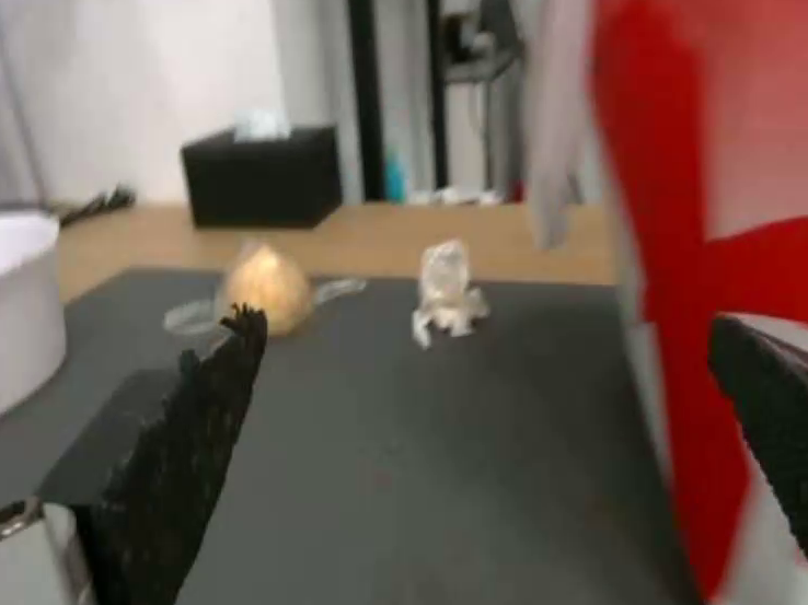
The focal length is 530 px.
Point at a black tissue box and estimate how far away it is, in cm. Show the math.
Pixel: (260, 182)
Edge pixels: (188, 180), (339, 176)
Apparent size = sqrt((339 - 188)^2 + (180 - 176)^2) = 151 px
True size ≈ 21.9 cm
Depth = focal length * true size / apparent size = 530 * 21.9 / 151 = 76.9 cm
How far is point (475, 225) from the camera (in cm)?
73.2
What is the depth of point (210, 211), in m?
0.792
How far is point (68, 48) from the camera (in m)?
0.902
